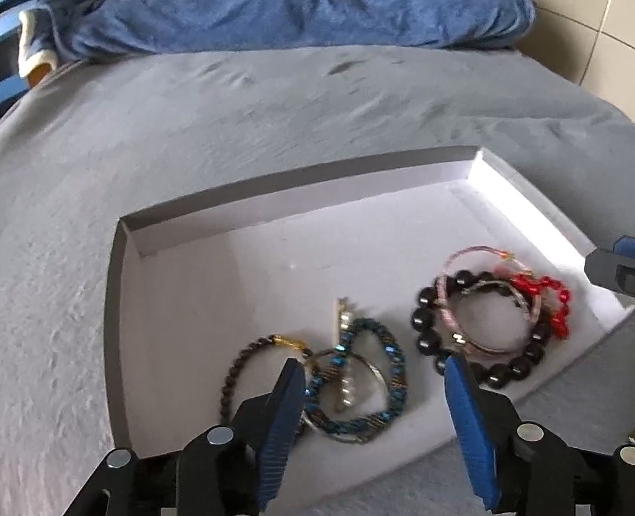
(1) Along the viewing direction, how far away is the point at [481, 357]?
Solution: 0.176 meters
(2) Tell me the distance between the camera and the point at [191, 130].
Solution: 0.378 meters
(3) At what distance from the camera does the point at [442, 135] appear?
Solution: 0.374 meters
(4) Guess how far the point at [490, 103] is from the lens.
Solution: 0.475 meters
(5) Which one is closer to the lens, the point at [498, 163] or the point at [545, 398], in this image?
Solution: The point at [545, 398]
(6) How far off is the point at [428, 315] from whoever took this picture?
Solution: 0.185 meters
